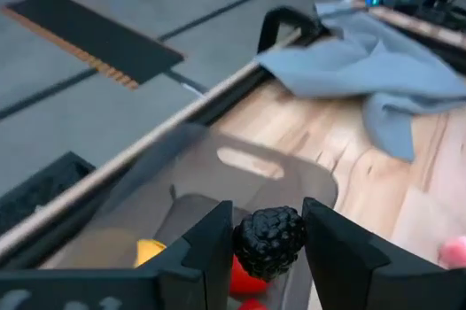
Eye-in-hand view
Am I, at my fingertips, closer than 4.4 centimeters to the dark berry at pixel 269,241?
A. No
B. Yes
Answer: B.
